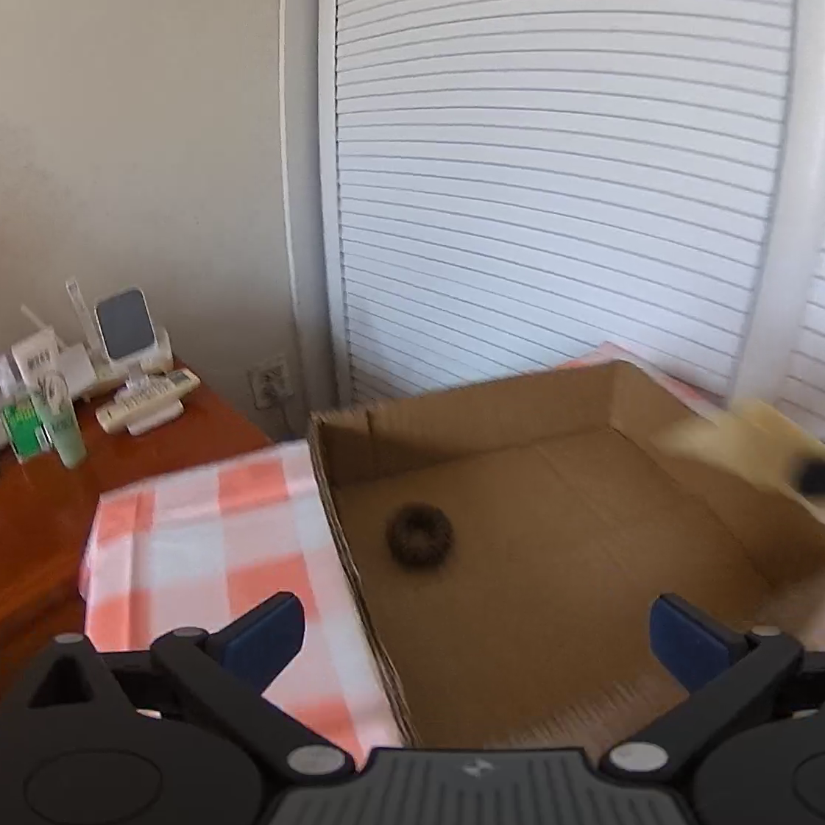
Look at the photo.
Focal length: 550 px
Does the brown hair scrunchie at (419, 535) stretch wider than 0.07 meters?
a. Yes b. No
b
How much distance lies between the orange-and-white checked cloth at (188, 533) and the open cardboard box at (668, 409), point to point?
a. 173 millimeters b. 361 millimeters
b
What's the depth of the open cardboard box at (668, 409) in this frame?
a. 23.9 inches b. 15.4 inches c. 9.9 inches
b
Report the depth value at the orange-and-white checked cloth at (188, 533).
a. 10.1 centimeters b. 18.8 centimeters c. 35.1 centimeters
c
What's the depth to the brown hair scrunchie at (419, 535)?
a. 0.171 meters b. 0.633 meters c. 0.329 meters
c
